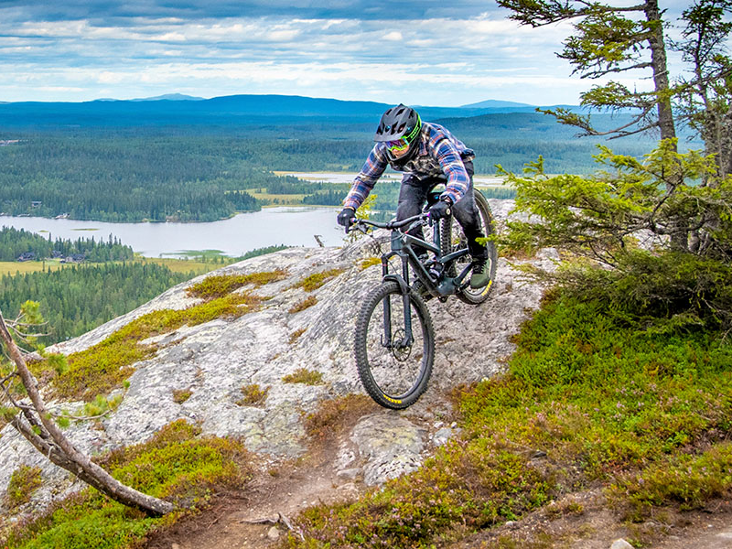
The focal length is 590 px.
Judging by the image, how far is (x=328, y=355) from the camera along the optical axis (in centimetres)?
1137

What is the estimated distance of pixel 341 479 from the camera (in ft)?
26.0

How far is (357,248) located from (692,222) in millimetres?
10977

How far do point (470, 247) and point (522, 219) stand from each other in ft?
27.1

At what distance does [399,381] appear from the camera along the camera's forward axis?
32.7 feet

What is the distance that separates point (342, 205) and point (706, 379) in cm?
582

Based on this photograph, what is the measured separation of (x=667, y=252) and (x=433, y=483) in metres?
5.09

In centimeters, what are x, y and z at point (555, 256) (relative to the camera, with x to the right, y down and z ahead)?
(446, -42, 1411)

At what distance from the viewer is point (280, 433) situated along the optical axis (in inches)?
371

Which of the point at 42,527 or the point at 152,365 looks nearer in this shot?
the point at 42,527

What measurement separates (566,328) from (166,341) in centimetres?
938

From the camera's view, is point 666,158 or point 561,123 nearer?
point 666,158

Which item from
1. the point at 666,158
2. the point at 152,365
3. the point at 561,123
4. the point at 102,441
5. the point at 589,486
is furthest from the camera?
the point at 561,123

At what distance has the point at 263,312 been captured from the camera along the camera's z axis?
49.8ft

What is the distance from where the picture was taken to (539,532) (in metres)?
6.01

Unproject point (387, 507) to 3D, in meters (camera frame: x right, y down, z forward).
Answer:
(0.24, 2.63, 6.69)

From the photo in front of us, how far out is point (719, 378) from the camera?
7.89m

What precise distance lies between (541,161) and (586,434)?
12.5 feet

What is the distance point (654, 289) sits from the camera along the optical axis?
913cm

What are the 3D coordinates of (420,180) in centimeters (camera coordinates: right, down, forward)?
(89, -155, 980)

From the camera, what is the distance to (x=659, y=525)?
5761mm

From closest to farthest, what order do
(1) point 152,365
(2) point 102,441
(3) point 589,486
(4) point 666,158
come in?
(3) point 589,486 → (4) point 666,158 → (2) point 102,441 → (1) point 152,365

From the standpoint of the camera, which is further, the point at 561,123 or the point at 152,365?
the point at 561,123
